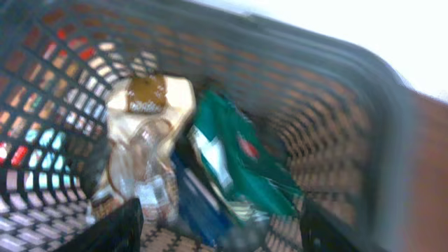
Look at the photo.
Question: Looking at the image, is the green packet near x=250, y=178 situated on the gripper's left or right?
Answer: right

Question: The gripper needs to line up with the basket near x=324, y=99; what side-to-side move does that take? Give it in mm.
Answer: right by 123 mm

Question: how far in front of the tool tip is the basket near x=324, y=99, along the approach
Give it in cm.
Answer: roughly 19.2 cm

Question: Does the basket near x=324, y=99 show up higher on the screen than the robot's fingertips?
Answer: yes

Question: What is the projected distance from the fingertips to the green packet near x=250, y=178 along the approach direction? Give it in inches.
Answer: roughly 5.9 in

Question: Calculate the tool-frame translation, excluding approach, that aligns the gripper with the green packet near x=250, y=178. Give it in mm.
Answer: right by 34 mm; down by 100 mm

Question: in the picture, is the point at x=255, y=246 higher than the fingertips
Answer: no

